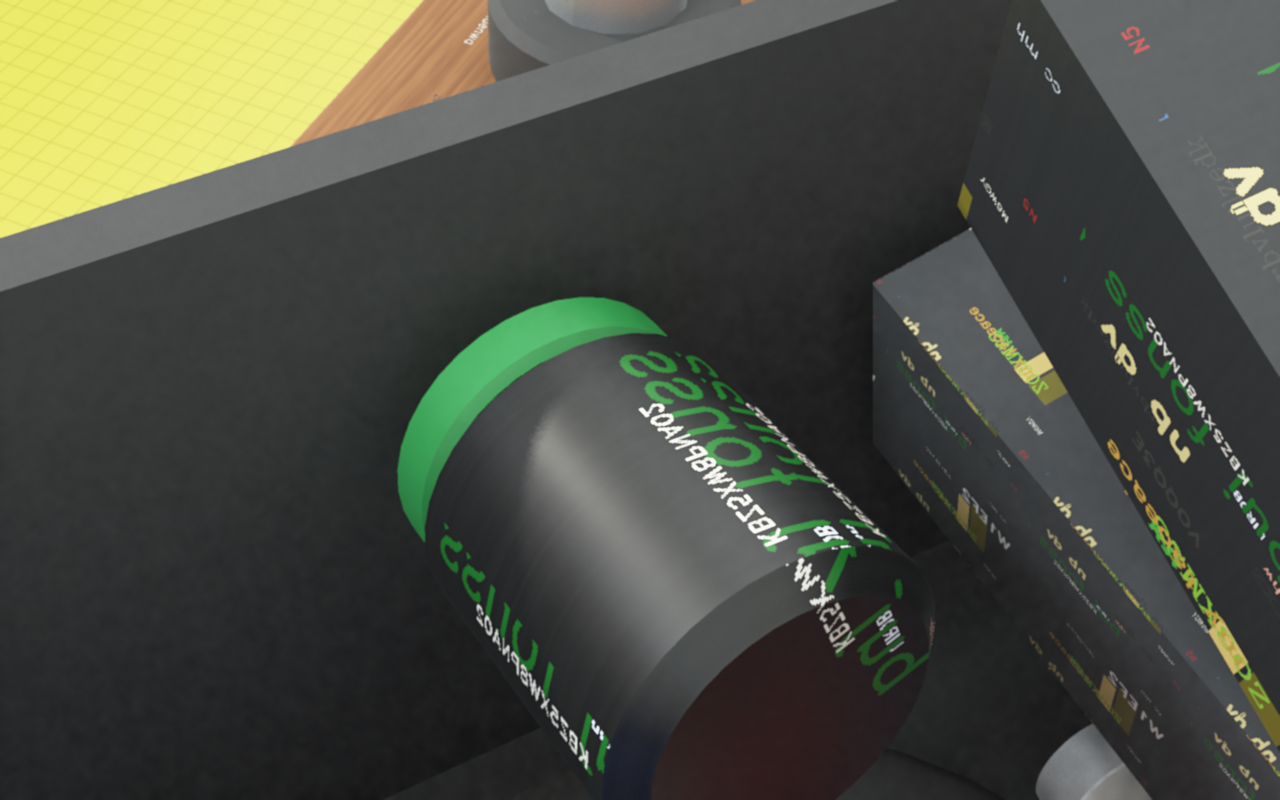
Depth to the jar at 660,564, please. Use a full sentence.
=> The distance between the camera and the jar at 660,564 comes out to 12.3 inches.
how far away is the spot at 719,573 from the camera in this shot
Use a full sentence.
=> The image puts the spot at 719,573 at a depth of 12.1 inches.
Check which of the spot at 583,518 and the spot at 441,601 is farther from the camera. Use a full sentence.
=> From the camera's viewpoint, the farther of the spot at 583,518 and the spot at 441,601 is the spot at 441,601.
